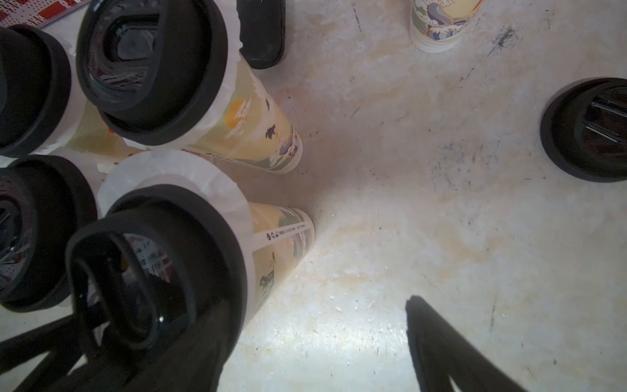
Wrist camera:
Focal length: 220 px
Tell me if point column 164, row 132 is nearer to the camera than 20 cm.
yes

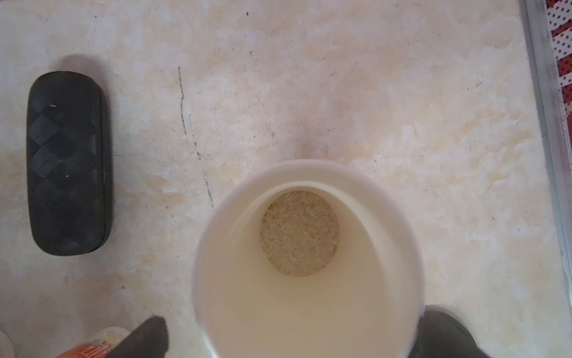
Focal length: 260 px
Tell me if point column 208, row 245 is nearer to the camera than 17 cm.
yes

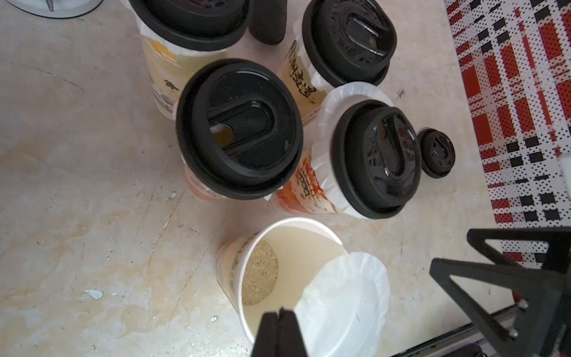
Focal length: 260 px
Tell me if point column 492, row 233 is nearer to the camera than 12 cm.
no

